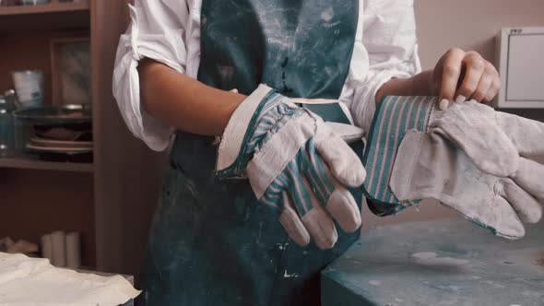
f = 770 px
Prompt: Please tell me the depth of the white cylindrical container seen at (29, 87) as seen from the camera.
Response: 218.9 centimeters

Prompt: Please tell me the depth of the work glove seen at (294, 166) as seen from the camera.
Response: 114.5 centimeters

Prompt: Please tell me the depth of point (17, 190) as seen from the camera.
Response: 249.0 centimeters

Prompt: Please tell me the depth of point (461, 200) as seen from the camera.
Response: 123.3 centimeters

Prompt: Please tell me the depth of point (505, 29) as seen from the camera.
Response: 183.8 centimeters

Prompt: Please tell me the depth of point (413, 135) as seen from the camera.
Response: 126.0 centimeters

